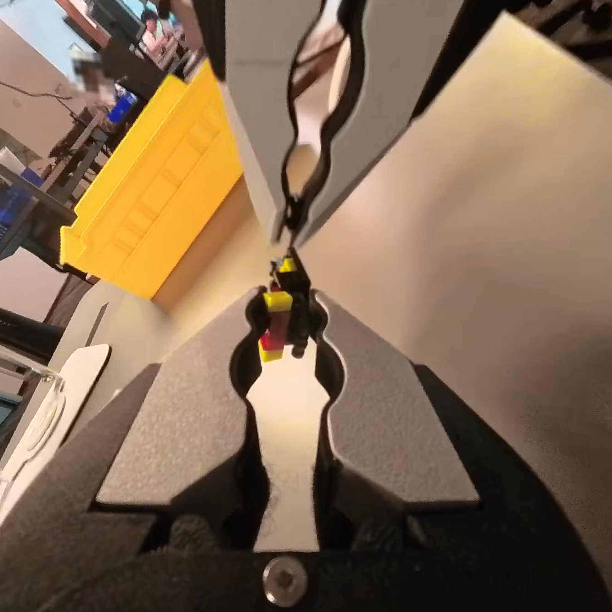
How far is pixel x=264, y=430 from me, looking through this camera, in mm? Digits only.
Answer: 205
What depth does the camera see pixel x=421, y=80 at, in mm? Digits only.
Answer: 117
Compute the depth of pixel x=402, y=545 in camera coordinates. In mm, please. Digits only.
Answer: 60
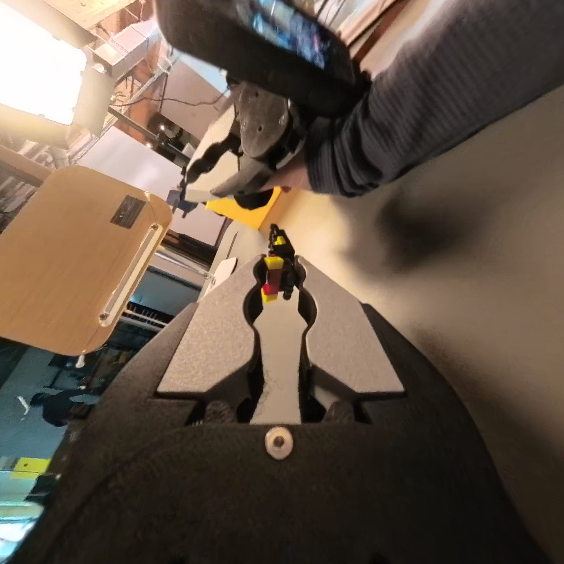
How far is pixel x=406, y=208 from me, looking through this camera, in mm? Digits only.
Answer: 165
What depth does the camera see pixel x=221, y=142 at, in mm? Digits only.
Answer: 213
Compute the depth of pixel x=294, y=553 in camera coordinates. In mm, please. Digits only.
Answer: 37
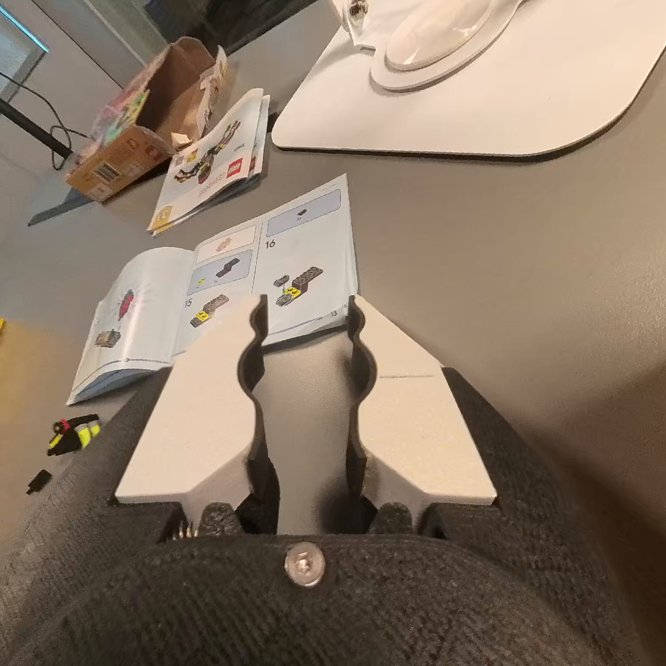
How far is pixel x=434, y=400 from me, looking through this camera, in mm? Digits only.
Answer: 85
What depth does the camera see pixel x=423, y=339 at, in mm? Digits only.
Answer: 146
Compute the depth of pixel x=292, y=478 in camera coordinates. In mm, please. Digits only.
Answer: 149
